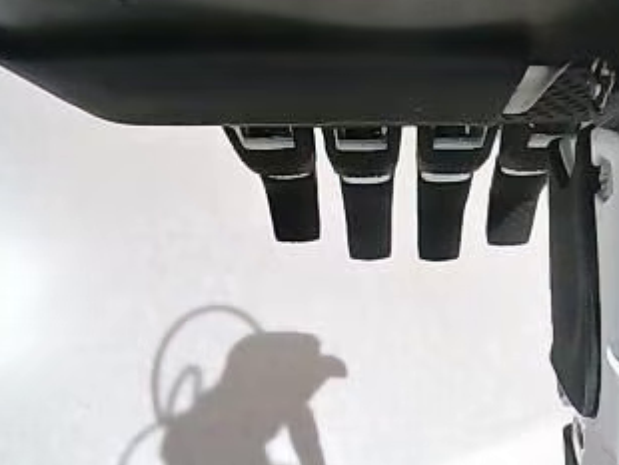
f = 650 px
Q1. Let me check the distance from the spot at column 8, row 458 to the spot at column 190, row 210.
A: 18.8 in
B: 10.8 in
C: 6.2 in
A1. B: 10.8 in

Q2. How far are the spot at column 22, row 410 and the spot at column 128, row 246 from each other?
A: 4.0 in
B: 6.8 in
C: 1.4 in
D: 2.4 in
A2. B: 6.8 in

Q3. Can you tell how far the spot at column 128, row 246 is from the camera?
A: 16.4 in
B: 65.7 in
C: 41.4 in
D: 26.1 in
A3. D: 26.1 in

